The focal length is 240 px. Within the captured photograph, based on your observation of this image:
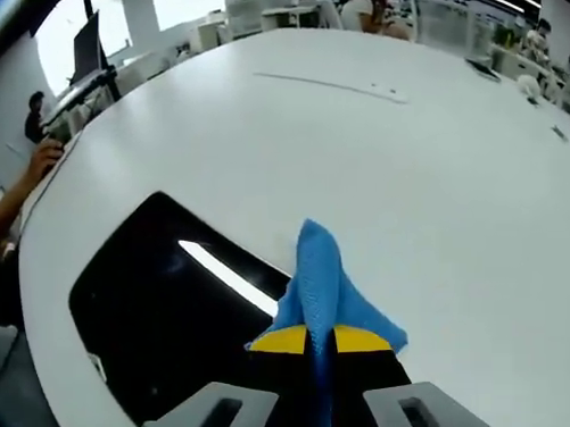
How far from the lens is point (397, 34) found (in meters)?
1.555

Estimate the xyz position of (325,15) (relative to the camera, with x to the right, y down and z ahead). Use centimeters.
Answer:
(29.2, -168.4, 149.9)

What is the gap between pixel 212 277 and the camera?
0.156 metres

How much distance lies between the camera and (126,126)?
378 mm

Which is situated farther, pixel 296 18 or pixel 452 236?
pixel 296 18

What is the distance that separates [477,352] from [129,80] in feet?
8.137

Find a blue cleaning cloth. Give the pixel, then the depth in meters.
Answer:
(322, 282), 0.115 meters

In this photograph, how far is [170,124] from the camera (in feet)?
1.087

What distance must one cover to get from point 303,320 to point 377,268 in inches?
2.69

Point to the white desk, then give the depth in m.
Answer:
(430, 168), 0.202 m

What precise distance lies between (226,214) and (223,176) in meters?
0.049

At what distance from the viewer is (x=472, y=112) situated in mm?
273

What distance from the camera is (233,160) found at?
0.792 feet

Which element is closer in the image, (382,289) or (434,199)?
(382,289)

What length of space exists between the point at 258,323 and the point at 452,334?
123mm

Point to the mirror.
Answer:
[151, 304]

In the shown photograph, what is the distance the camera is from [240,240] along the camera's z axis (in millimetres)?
179

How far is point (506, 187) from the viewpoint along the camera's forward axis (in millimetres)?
175

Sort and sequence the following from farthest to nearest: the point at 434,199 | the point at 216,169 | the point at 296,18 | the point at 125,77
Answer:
the point at 296,18
the point at 125,77
the point at 216,169
the point at 434,199

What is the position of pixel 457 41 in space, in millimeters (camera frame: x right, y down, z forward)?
(1018, -1085, 896)
